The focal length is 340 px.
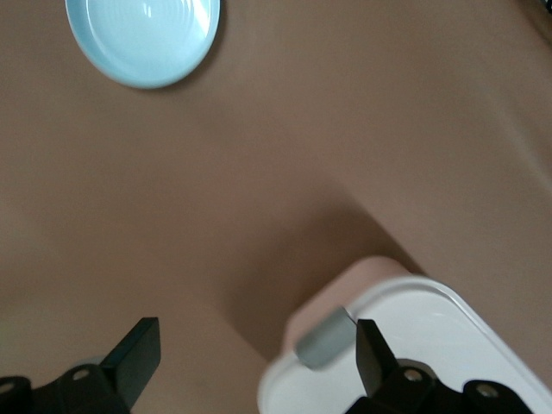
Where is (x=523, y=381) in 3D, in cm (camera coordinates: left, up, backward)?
(-23.5, -16.5, -32.0)

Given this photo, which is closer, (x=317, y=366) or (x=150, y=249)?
(x=317, y=366)

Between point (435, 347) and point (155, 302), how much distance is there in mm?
374

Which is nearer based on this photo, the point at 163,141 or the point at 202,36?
the point at 202,36

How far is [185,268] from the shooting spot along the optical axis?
0.48 metres

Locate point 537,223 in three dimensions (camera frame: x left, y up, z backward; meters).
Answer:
(-0.343, -0.017, -0.438)

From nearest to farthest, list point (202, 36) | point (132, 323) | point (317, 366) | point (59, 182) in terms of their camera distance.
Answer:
point (317, 366)
point (202, 36)
point (59, 182)
point (132, 323)

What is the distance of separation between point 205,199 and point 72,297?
25.7cm

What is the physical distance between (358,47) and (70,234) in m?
0.46

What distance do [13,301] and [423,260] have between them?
60.5 centimetres

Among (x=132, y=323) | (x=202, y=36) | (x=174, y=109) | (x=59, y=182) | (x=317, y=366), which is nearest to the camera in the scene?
(x=317, y=366)

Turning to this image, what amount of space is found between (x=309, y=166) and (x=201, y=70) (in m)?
0.18

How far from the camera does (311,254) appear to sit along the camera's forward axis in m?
0.46

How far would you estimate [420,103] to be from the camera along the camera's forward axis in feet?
1.36

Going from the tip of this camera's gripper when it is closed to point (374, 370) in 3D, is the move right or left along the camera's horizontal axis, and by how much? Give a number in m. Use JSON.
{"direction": "right", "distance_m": 0.046}

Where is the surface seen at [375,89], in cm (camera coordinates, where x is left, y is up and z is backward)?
(-12.0, 15.1, -41.4)

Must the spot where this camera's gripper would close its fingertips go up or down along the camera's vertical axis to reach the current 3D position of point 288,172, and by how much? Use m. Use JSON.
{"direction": "up", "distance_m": 0.112}

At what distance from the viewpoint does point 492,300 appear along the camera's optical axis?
464mm

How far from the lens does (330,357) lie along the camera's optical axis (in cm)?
31.8

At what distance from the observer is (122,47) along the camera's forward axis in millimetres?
413

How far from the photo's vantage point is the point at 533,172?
16.73 inches

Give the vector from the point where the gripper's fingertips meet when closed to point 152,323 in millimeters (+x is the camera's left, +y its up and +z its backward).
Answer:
(44, 14, 21)

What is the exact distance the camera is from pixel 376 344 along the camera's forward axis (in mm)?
126

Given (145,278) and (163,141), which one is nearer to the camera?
(163,141)

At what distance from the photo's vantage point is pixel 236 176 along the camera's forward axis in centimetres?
44.5

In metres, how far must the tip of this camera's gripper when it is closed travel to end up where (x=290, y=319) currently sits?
0.34

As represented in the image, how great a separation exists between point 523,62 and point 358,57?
0.20m
